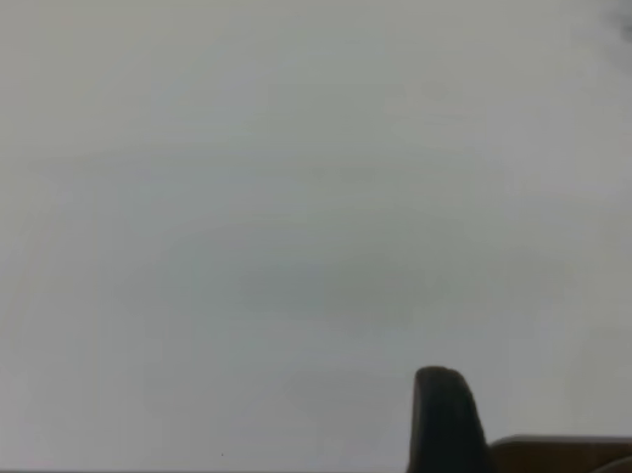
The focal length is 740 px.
Of pixel column 205, row 358 and pixel column 79, row 88, the one nearer the lens is pixel column 205, row 358.
The camera is separated from pixel column 93, row 164 by 0.54 m.
Pixel column 250, row 180 has a depth from the camera of 0.54 m.
Pixel column 604, row 24 has a depth from the camera of 0.60 m.
